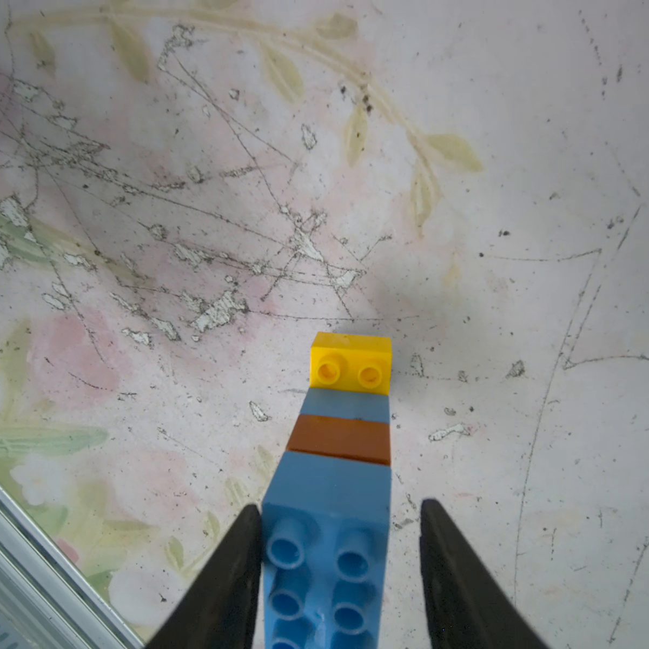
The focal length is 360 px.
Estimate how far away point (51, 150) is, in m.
0.199
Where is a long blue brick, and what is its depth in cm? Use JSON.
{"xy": [328, 496], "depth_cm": 9.1}
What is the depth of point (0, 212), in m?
0.213
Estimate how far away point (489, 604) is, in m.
0.063
